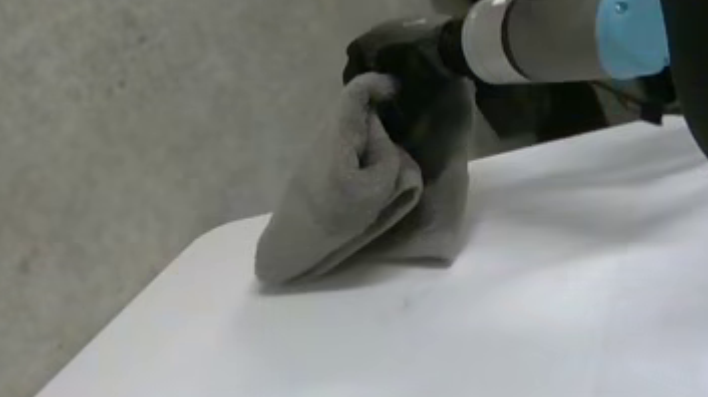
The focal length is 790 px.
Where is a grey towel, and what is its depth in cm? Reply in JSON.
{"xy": [358, 201], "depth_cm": 61.5}
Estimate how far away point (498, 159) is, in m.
0.75
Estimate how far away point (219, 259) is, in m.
0.86
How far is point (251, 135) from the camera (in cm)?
111.9
